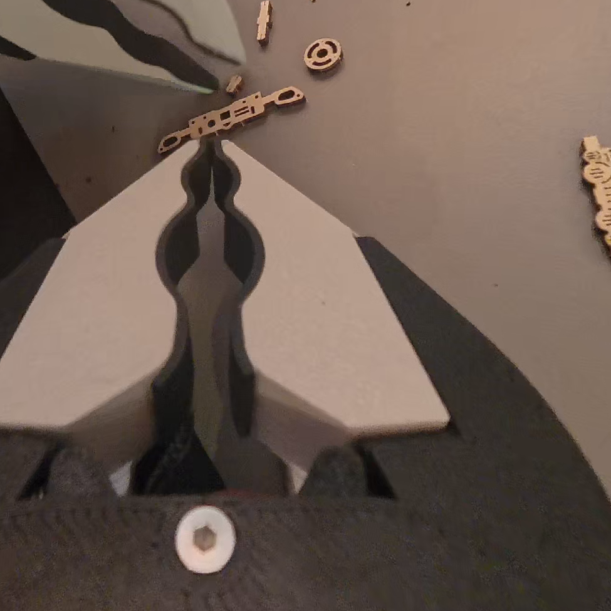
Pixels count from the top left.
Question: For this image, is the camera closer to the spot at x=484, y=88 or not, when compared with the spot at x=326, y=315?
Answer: No

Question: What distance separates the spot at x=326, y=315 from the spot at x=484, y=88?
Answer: A string stretched from the spot at x=326, y=315 to the spot at x=484, y=88 would measure 4.2 inches.

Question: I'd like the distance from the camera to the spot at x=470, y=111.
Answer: The estimated depth of the spot at x=470, y=111 from the camera is 5.9 inches.

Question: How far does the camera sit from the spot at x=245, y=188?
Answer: By my estimate, the spot at x=245, y=188 is 4.2 inches from the camera.

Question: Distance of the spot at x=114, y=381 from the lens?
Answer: The estimated depth of the spot at x=114, y=381 from the camera is 2.7 inches.

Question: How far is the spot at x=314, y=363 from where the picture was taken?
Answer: The distance from the camera to the spot at x=314, y=363 is 3.0 inches.

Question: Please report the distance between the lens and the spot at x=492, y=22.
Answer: The camera's distance to the spot at x=492, y=22 comes out to 6.0 inches.

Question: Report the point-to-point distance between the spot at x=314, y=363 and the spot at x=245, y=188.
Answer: The spot at x=314, y=363 and the spot at x=245, y=188 are 1.8 inches apart.

